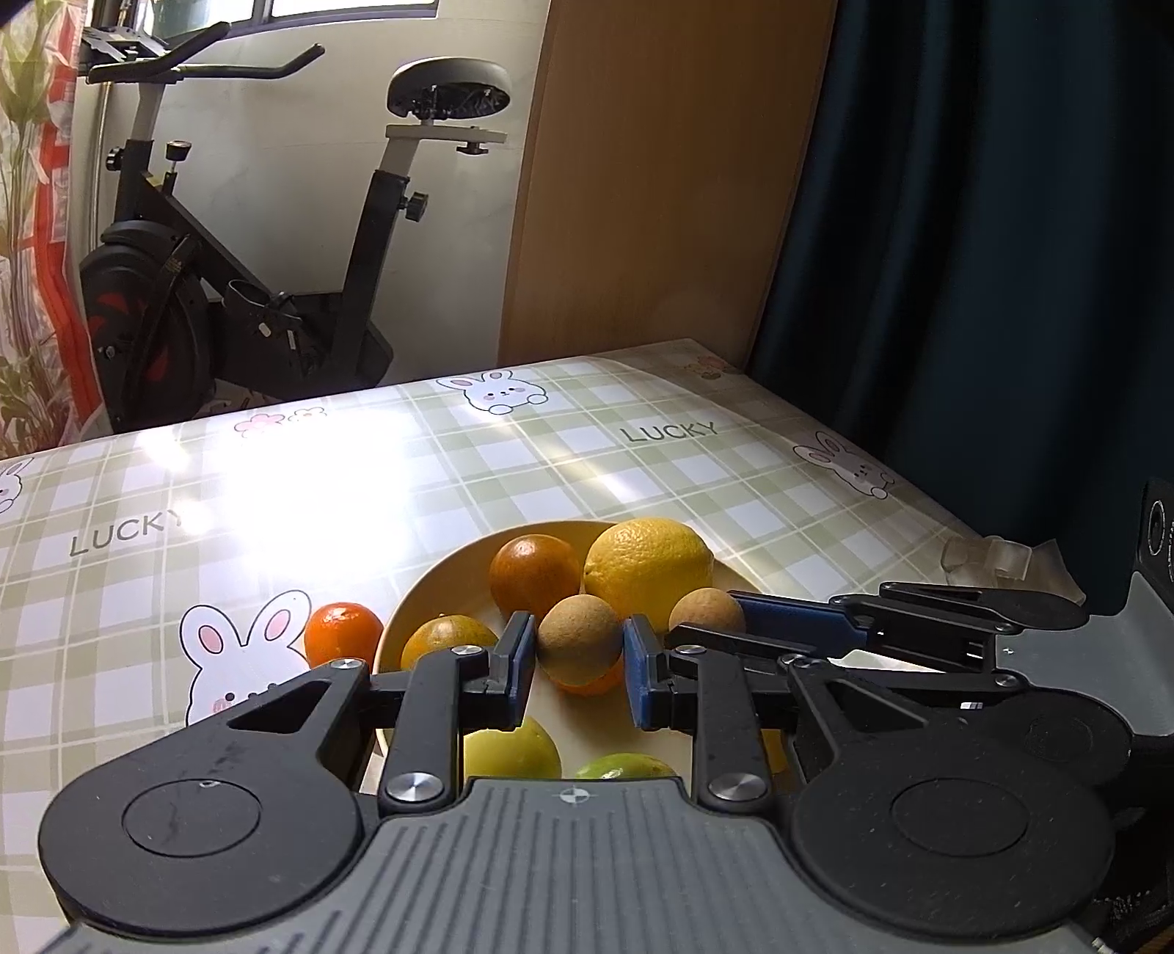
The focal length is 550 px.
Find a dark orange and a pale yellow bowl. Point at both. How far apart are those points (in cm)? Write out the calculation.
Dark orange: at (534, 574), depth ~ 24.2 cm
Pale yellow bowl: at (447, 580), depth ~ 24.9 cm
Gap across the image ~ 4.1 cm
Depth gap = 24.9 - 24.2 = 0.7 cm
Straight-line distance = sqrt(gap across the image**2 + depth gap**2) = sqrt(4.1**2 + 0.7**2) = 4.2 cm
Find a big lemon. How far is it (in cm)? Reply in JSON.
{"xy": [649, 564], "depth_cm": 23.5}
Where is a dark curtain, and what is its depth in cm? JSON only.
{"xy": [989, 220], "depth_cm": 34.4}
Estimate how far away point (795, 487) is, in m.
0.401
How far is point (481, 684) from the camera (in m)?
0.106
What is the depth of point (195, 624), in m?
0.220
